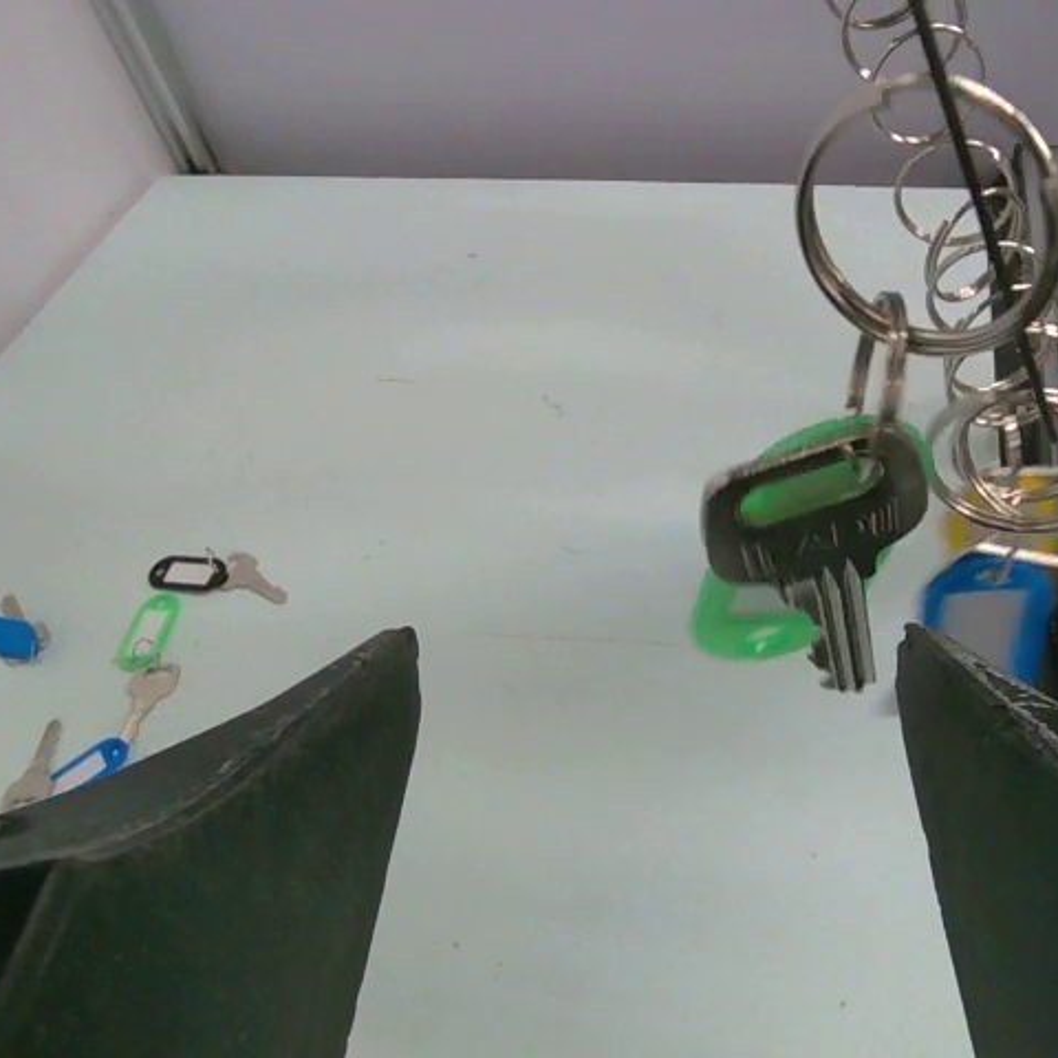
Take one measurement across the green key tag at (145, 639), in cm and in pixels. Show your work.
True size ≈ 4.6 cm
Endpoints: (132, 671), (165, 594)
Apparent size = sqrt((165 - 132)^2 + (671 - 594)^2) = 84 px
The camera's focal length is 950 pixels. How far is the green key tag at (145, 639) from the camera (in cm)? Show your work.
Distance = focal length * true size / apparent size = 950 * 4.6 / 84 = 52.0 cm
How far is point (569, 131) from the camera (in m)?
0.798
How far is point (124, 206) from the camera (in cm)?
80.3
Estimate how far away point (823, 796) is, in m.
0.432
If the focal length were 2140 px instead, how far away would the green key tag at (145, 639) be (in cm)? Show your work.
Distance = focal length * true size / apparent size = 2140 * 4.6 / 84 = 117.2 cm
